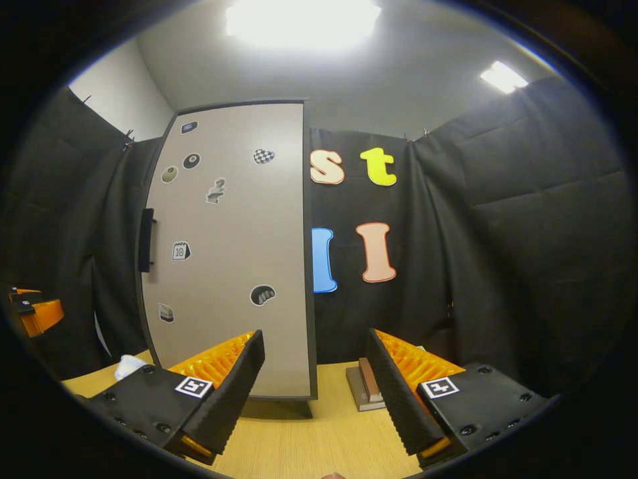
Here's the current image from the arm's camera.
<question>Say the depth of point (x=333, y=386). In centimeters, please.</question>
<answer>Roughly 53.6 cm from the viewpoint.</answer>
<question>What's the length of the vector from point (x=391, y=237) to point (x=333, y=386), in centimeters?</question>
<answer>Around 76.1 cm, point to point.</answer>
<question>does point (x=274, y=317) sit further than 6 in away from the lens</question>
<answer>Yes</answer>
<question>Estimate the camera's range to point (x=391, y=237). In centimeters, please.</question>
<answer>Around 96.9 cm.</answer>
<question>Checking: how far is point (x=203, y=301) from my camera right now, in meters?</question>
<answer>I'd say 0.346 m.</answer>
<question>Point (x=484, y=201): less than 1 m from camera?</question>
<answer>Yes</answer>
